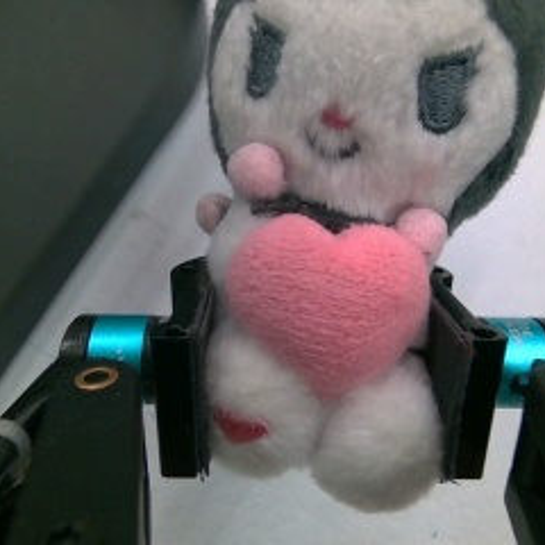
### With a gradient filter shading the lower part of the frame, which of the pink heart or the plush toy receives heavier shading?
the pink heart

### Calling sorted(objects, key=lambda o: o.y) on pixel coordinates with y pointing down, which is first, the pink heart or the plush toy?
the plush toy

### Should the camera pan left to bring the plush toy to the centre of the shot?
no

